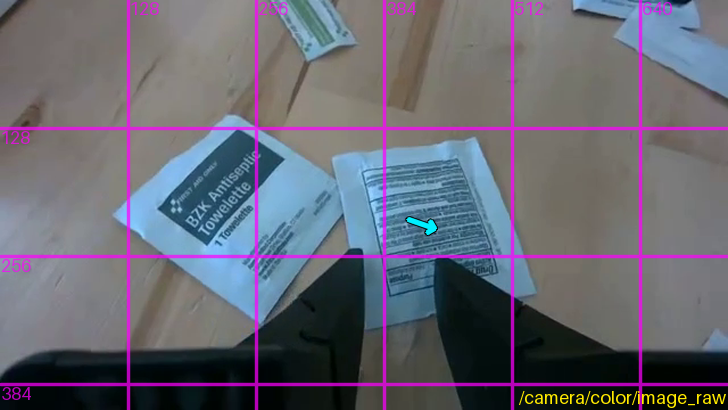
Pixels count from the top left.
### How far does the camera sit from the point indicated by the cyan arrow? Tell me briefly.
Around 5 inches.

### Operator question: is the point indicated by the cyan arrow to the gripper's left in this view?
no

